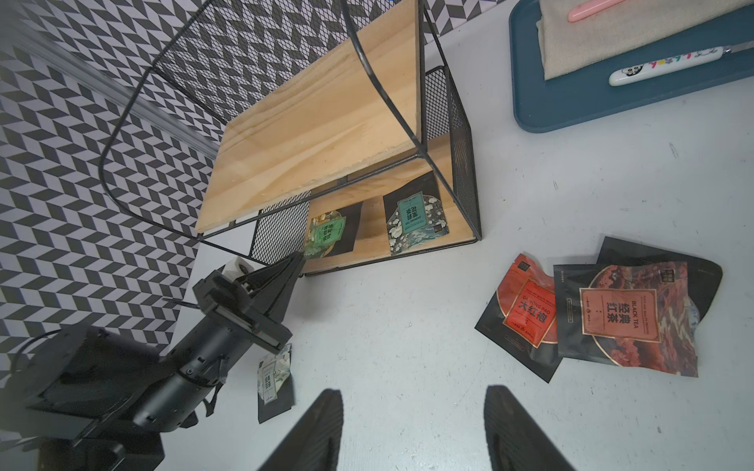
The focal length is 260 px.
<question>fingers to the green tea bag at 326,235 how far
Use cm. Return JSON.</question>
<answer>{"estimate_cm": 33.0}</answer>
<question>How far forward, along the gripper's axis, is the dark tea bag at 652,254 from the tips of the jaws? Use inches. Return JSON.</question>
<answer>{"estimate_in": 5.4}</answer>
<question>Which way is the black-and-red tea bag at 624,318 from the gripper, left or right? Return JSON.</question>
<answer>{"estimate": "right"}</answer>
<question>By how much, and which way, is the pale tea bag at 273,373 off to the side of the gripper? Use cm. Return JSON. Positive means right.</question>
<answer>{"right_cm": -17.3}</answer>
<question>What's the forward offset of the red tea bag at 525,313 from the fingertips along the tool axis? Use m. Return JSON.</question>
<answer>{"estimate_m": 0.137}</answer>
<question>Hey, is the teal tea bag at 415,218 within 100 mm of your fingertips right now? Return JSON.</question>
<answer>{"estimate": false}</answer>
